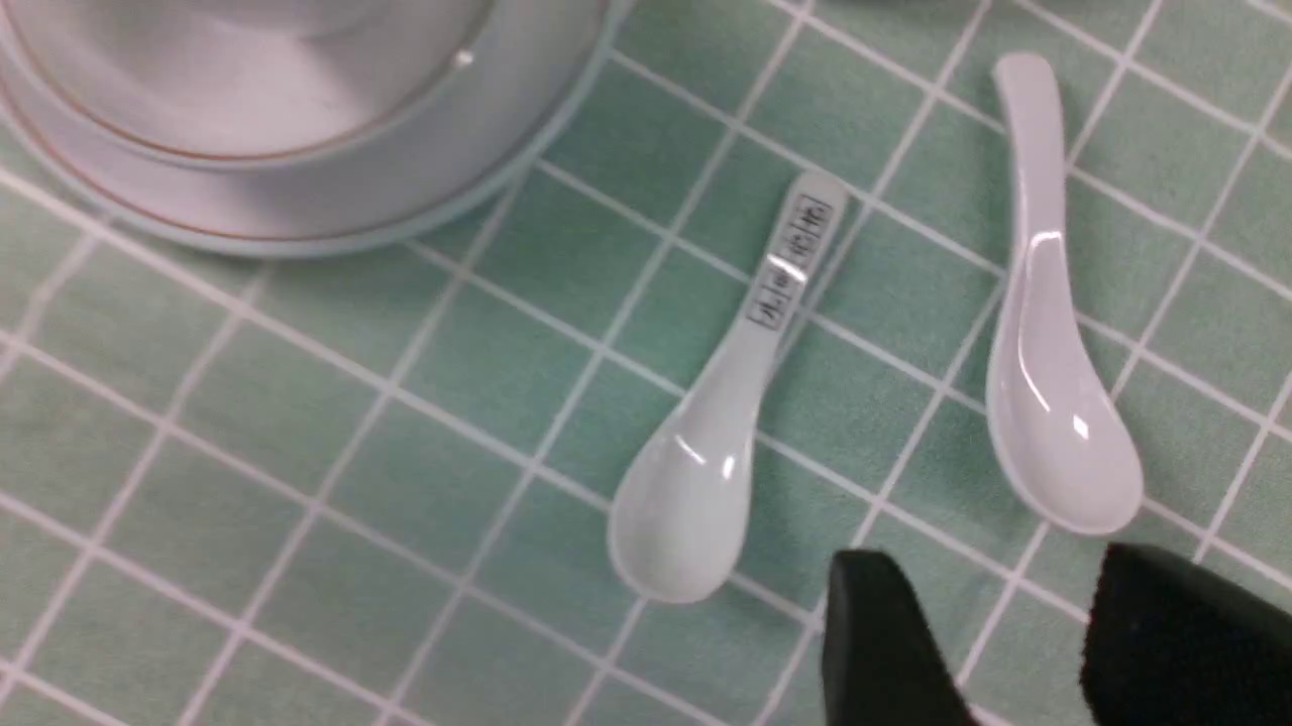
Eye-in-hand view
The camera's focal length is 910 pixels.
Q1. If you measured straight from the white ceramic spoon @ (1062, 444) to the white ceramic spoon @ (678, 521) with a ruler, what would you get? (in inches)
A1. 4.4 inches

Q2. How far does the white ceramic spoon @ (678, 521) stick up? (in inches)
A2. 1.0 inches

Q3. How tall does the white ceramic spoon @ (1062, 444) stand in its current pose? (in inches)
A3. 1.0 inches

